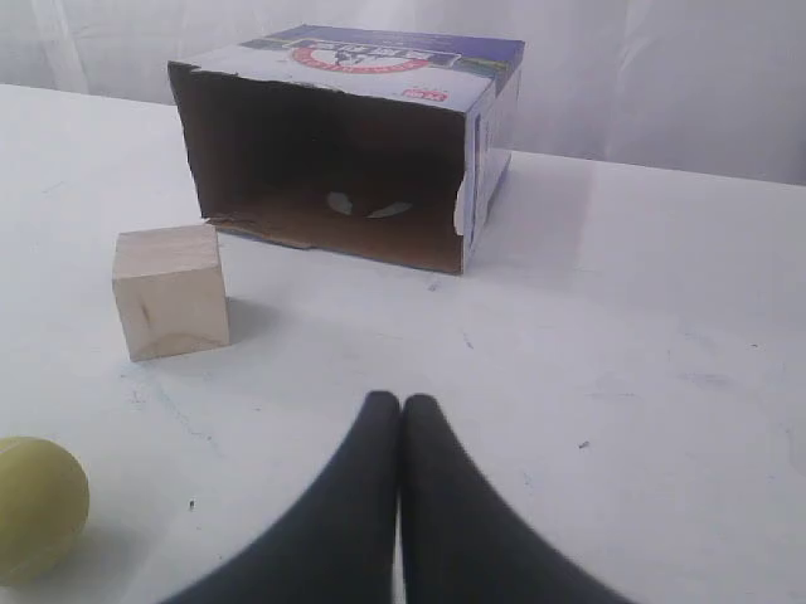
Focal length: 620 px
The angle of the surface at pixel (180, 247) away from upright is 90 deg.
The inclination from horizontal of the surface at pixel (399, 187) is 1 deg.
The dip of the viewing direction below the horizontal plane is 35 deg.
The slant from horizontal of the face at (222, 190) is 87 deg.
